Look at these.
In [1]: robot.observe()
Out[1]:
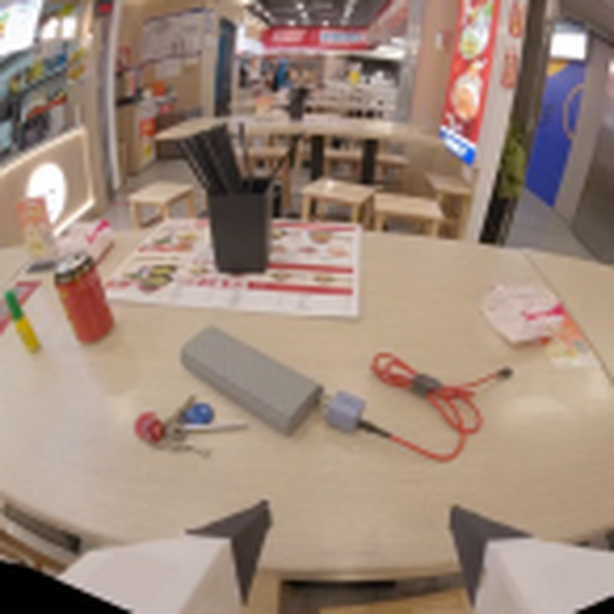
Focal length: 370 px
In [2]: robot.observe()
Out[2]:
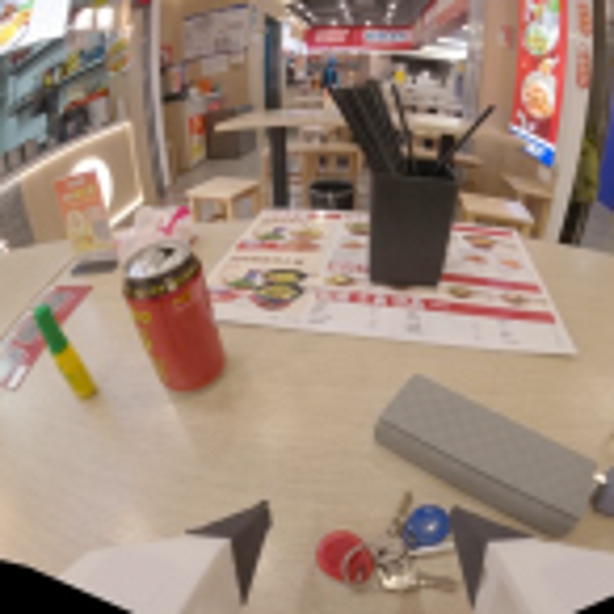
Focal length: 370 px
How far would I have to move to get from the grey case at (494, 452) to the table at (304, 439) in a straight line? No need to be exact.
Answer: 13 centimetres
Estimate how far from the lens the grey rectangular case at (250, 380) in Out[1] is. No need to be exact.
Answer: 36 centimetres
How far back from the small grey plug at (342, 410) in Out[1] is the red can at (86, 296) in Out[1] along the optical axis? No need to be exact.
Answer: 8 centimetres
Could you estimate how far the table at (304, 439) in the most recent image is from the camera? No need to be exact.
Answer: 25 centimetres
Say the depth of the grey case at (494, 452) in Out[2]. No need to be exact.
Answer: 20 centimetres
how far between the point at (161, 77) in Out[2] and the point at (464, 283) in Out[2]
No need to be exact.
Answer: 393 centimetres
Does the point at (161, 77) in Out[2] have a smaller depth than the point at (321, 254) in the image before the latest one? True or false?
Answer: false
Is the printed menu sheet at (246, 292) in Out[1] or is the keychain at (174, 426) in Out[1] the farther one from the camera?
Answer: the printed menu sheet
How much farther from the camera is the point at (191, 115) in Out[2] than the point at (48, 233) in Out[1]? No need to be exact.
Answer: 285 centimetres
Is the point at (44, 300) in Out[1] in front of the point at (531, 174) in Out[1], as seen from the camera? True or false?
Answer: true
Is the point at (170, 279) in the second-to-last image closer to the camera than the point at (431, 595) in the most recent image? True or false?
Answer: false
